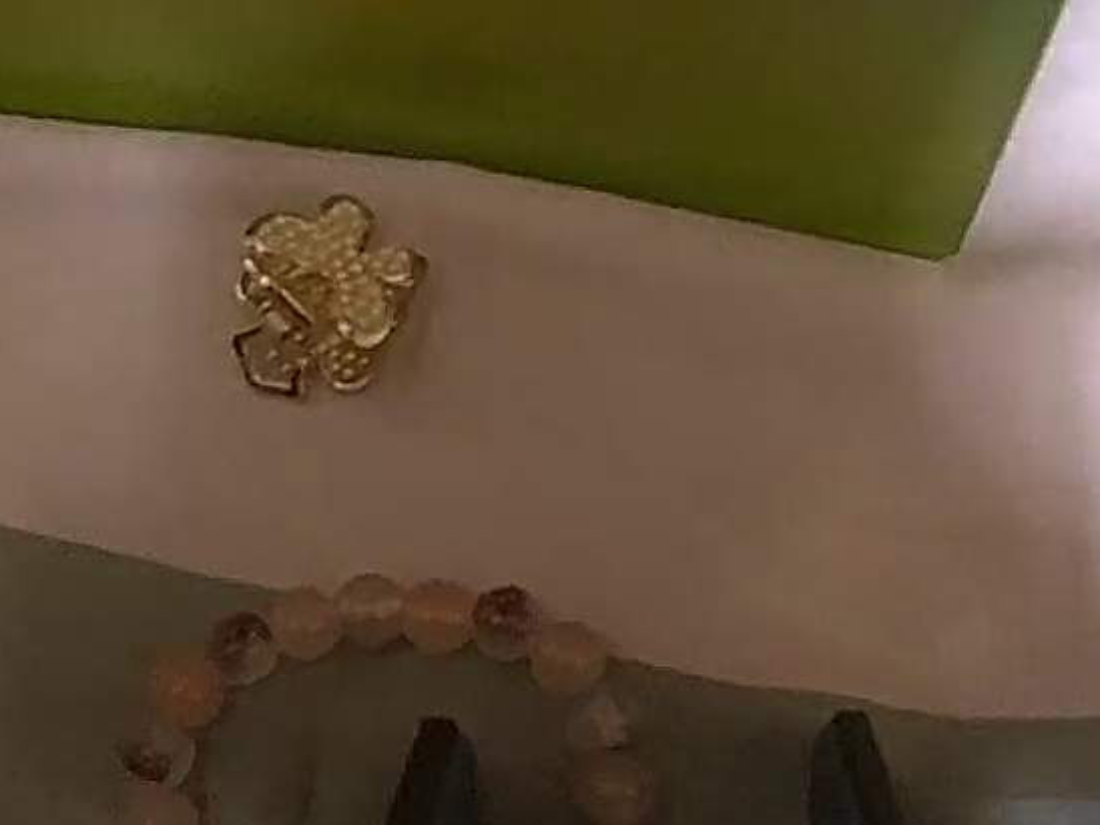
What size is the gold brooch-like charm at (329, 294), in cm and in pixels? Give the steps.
Real span ≈ 2.2 cm
Endpoints: (324, 381), (336, 196)
Span in the image = √((336 − 324)² + (381 − 196)²) = 185 px
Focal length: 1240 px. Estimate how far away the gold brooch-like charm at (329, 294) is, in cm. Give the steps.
Depth = focal length × real span / span in the image = 1240 × 2.2 / 185 = 14.7 cm
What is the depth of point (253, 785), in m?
0.126
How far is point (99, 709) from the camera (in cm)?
12.8
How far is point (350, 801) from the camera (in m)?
0.125
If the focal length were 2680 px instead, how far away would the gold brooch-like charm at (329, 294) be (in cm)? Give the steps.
Depth = focal length × real span / span in the image = 2680 × 2.2 / 185 = 31.9 cm
